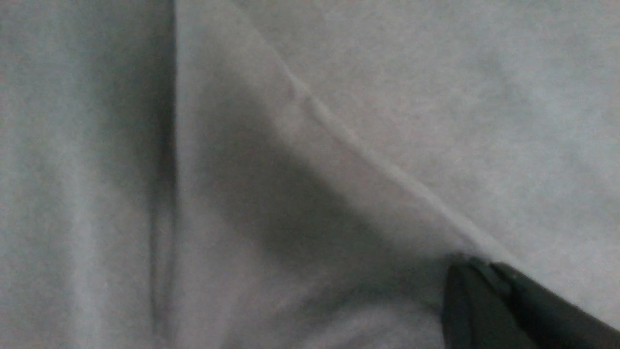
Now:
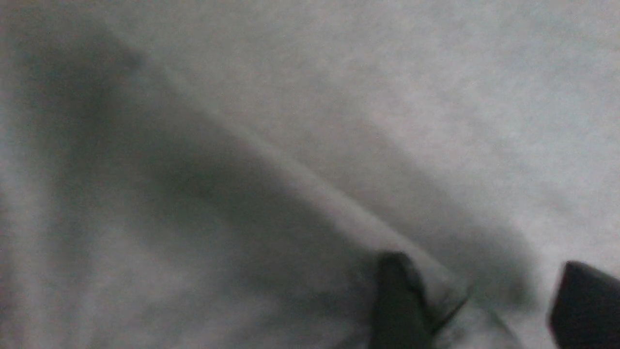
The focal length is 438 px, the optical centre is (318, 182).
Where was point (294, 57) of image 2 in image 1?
[429, 87]
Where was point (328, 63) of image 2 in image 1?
[460, 92]
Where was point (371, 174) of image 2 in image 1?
[492, 197]
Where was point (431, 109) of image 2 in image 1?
[555, 138]
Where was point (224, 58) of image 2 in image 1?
[366, 88]
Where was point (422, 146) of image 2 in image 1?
[543, 172]
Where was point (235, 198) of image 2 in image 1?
[366, 215]
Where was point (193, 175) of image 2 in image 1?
[332, 193]
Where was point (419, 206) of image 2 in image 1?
[535, 229]
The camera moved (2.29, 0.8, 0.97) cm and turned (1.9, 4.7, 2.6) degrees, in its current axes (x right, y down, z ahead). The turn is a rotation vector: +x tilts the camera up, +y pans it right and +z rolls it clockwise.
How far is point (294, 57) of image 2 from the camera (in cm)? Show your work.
Match in image 1: (429, 87)
Lens distortion: small
With the camera's turn undone = (429, 87) rotated by (-1.9, -4.7, -2.6) degrees = (387, 100)
Shift in x = 387 - 294 = 93 px
Pixels from centre = 387 - 318 = 69 px
Depth = (focal length · move right - pixels from centre · move ahead) / shift = (438 · 2.29 - 69 · 0.97) / 93 = (1003.02 - 66.93) / 93 = 936.09 / 93 = 10.1 cm
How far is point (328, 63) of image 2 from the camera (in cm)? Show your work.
Match in image 1: (460, 92)
Lens distortion: small
With the camera's turn undone = (460, 92) rotated by (-1.9, -4.7, -2.6) degrees = (417, 104)
Shift in x = 417 - 328 = 89 px
Pixels from centre = 417 - 318 = 99 px
Depth = (focal length · move right - pixels from centre · move ahead) / shift = (438 · 2.29 - 99 · 0.97) / 89 = (1003.02 - 96.03) / 89 = 906.99 / 89 = 10.2 cm
